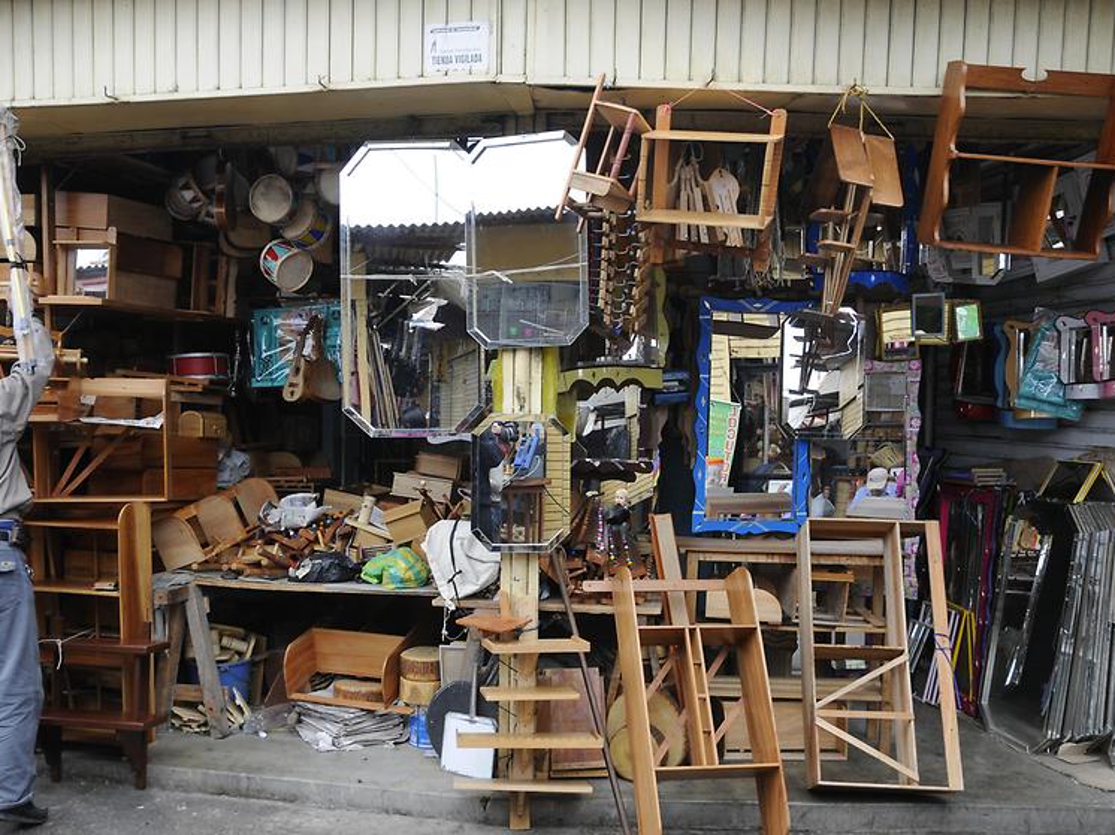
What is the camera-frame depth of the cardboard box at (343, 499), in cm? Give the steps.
Edge pixels: (322, 497), (361, 505)
True size across the line of sight: about 29.4 cm
Size in pixels = sqrt((361 - 322)^2 + (505 - 497)^2) = 40 px
Focal length: about 980 px
Distance = focal length * true size / size in pixels = 980 * 29.4 / 40 = 720.3 cm
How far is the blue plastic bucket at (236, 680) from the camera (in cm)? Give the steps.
Edge pixels: (246, 660), (246, 701)
True size across the line of sight: about 27.0 cm
Size in pixels = 701 - 660 = 41 px
Distance = focal length * true size / size in pixels = 980 * 27.0 / 41 = 645.4 cm
